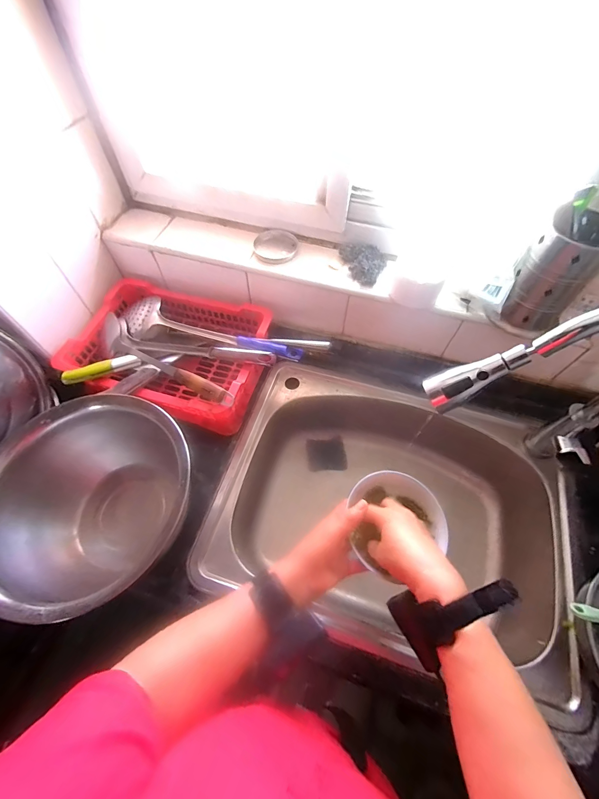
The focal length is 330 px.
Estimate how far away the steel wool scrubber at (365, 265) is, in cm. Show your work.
Opposite edges: (339, 258), (386, 258)
Physical span ~ 8.5 cm
Span in pixels = 386 - 339 = 47 px
Depth = focal length * physical span / span in pixels = 330 * 8.5 / 47 = 59.7 cm
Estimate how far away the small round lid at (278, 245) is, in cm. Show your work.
Opposite edges: (253, 247), (298, 247)
Physical span ~ 8.7 cm
Span in pixels = 298 - 253 = 45 px
Depth = focal length * physical span / span in pixels = 330 * 8.7 / 45 = 63.8 cm
